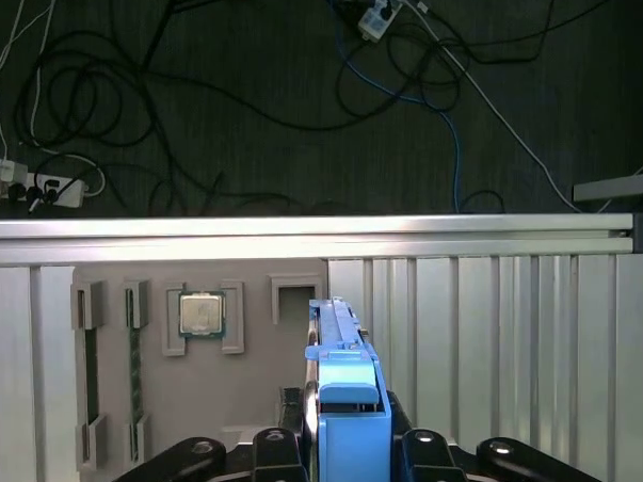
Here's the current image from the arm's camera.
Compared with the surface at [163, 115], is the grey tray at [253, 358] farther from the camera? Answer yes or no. No
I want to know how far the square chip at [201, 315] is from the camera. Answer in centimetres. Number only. 33.8
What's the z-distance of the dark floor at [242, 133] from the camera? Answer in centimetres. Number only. 118.9
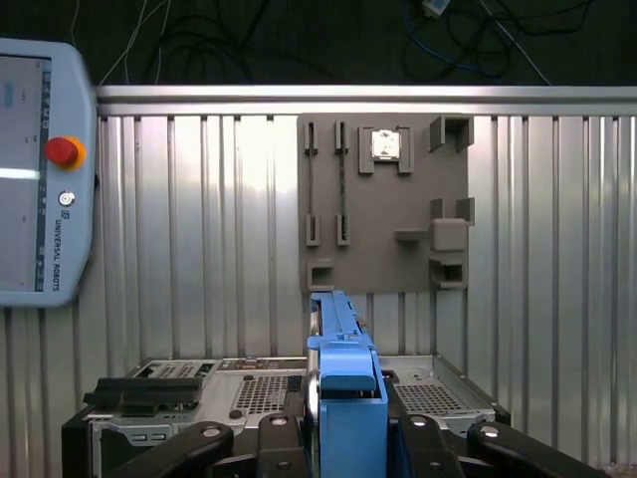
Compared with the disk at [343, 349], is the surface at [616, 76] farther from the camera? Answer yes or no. Yes
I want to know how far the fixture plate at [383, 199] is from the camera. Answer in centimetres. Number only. 47.7
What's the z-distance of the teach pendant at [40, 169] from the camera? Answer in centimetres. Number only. 43.7
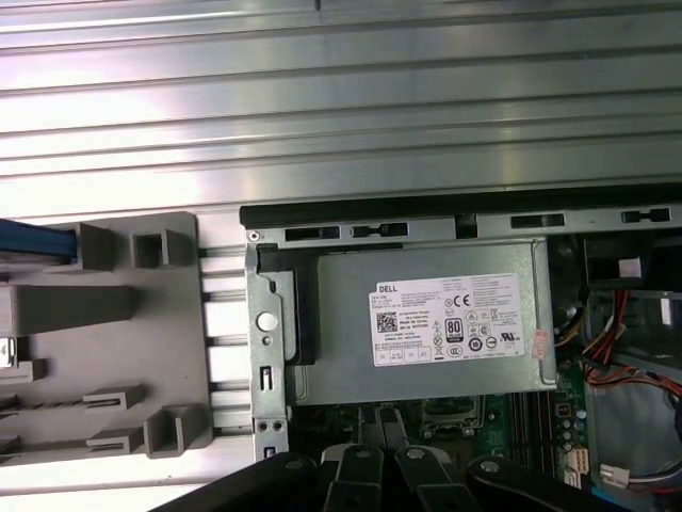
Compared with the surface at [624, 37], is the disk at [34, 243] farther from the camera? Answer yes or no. No
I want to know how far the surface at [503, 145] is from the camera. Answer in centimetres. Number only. 37.6
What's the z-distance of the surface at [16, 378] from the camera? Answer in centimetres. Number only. 35.6
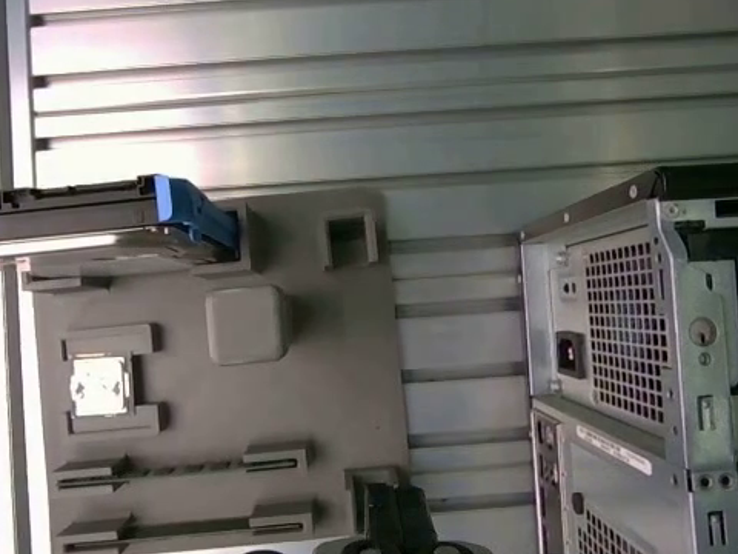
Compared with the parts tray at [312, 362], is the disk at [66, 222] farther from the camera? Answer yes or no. No
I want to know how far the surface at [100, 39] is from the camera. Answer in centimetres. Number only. 37.4
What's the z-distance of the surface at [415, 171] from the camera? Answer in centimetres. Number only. 37.8
